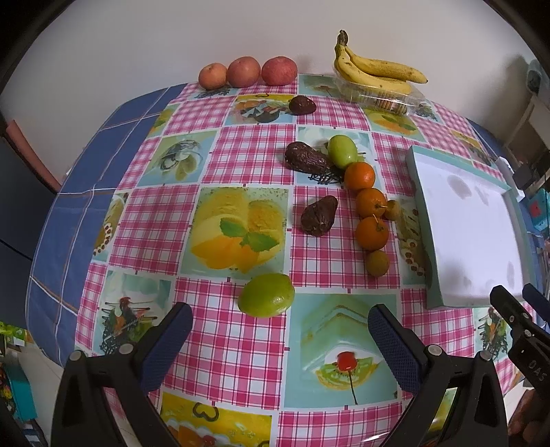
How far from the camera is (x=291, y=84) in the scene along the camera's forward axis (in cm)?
37.1

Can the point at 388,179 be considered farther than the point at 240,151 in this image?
No

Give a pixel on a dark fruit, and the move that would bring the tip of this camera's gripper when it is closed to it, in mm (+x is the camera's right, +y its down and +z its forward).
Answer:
[301,104], offset (37, -250, 150)

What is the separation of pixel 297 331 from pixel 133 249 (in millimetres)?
219

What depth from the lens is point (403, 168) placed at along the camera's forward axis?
261 mm

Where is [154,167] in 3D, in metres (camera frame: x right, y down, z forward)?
(-0.198, -0.119, 0.279)

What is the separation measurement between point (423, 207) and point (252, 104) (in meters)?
0.327

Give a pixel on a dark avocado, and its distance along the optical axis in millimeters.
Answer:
[318,216], 199 millimeters

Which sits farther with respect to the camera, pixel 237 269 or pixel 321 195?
pixel 321 195

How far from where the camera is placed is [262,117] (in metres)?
0.304

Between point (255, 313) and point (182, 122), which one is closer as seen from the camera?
point (255, 313)

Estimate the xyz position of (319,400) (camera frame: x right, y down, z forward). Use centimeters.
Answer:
(3.7, 14.3, 14.9)

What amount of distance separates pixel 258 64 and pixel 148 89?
0.358m

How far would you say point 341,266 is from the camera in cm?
20.8

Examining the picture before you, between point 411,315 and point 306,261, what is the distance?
0.431ft

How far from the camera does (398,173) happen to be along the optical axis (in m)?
0.257

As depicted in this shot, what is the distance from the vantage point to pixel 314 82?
0.372m

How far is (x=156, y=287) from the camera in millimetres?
204

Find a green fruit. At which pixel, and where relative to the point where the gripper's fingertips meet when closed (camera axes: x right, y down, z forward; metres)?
[266, 294], offset (-0.009, 0.008, 0.038)

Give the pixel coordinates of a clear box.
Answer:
(383, 99)

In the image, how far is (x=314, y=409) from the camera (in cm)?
14.4
